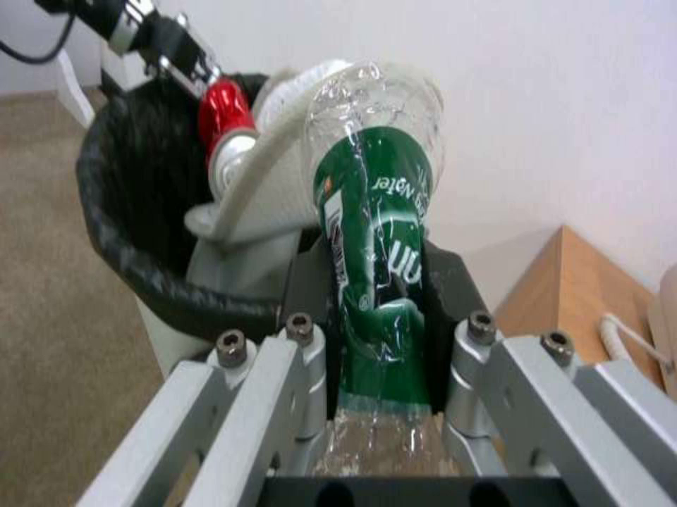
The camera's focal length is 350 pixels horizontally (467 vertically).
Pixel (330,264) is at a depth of 110 millimetres.
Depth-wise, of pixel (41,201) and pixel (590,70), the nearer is pixel (590,70).
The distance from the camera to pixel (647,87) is 389 millimetres.
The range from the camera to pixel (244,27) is 669 millimetres.
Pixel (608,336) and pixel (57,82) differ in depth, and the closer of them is pixel (608,336).
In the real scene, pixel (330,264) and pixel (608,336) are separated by 335 millimetres, point to point.
